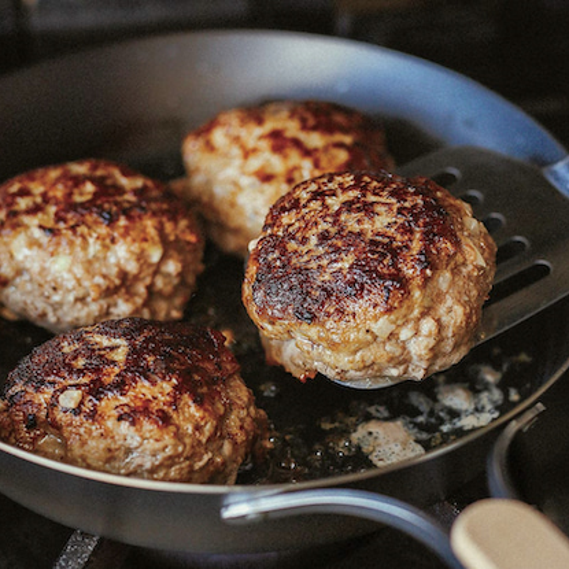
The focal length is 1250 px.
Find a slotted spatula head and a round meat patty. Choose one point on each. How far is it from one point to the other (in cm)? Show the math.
Slotted spatula head: at (517, 229), depth ≈ 45.2 cm
Round meat patty: at (135, 403), depth ≈ 38.2 cm
Gap in the image plane ≈ 14.2 cm
Depth gap = 45.2 - 38.2 = 7.0 cm
Total distance = √(gap in the image plane² + depth gap²) = √(14.2² + 7.0²) = 15.8 cm
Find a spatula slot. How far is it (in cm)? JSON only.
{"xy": [518, 281], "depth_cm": 48.4}
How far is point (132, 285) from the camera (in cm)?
44.8
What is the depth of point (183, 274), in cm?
46.0
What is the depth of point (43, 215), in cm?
45.1
